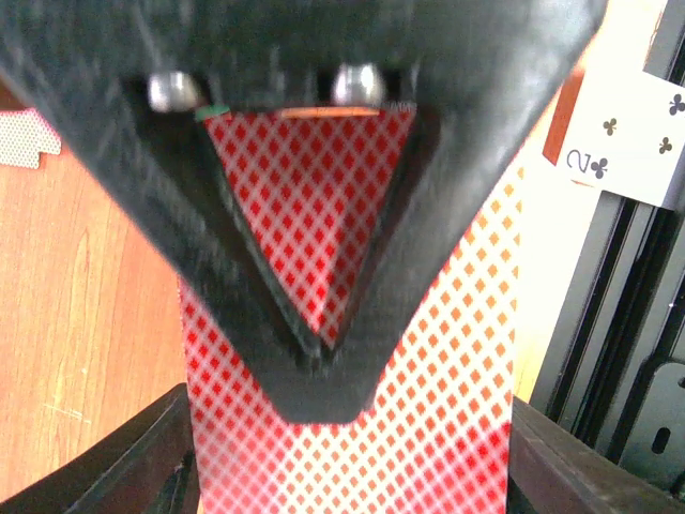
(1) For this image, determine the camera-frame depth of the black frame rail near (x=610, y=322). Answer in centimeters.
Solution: 25.3 centimeters
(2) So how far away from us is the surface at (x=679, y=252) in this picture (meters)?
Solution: 0.227 meters
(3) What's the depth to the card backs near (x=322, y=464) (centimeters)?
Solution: 8.2 centimeters
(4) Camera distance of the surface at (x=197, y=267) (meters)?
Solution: 0.062 meters
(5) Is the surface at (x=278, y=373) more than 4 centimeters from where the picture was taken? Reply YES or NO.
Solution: YES
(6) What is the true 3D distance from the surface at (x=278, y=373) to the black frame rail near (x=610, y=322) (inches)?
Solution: 9.9 inches
